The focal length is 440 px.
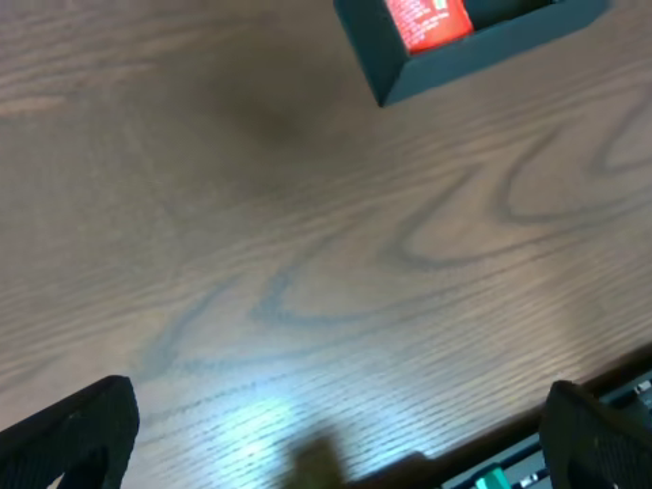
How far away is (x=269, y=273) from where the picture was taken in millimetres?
348

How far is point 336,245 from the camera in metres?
0.35

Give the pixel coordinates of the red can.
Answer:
[428,21]

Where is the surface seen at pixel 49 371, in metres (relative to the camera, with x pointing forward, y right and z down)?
(0.332, -0.206, 0.095)

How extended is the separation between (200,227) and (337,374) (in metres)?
0.16

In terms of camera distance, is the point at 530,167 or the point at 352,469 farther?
the point at 530,167

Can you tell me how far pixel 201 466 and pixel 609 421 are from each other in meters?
0.33

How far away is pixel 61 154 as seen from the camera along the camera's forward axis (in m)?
0.34

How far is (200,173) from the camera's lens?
1.150 ft

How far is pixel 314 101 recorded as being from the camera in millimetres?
361

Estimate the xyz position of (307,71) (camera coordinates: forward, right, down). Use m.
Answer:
(0.362, -0.015, -0.142)

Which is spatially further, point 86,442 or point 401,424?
point 401,424

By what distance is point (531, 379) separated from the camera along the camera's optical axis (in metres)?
0.35

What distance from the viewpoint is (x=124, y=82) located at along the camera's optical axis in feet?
1.16

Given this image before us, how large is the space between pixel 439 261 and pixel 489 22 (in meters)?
0.21

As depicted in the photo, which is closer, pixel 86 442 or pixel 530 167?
pixel 86 442

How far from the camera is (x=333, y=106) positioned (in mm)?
362

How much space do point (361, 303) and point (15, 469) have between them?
0.30 meters
